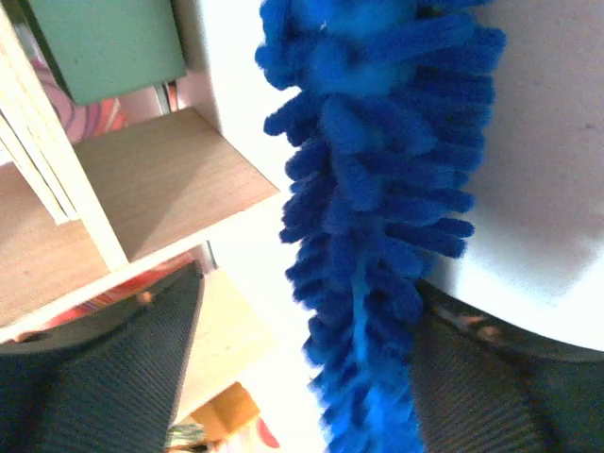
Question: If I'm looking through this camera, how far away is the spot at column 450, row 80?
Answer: ~9.8 cm.

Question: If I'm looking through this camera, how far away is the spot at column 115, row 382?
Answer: ~8.3 cm.

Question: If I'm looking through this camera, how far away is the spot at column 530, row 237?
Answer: ~13.1 cm.

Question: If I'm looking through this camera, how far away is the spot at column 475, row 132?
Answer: ~10.4 cm.

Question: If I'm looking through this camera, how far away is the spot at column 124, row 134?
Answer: ~31.1 cm.

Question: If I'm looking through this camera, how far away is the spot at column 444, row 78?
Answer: ~9.9 cm.

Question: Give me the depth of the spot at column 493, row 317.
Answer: ~9.4 cm.

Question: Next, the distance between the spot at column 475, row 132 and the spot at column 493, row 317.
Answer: ~5.0 cm.

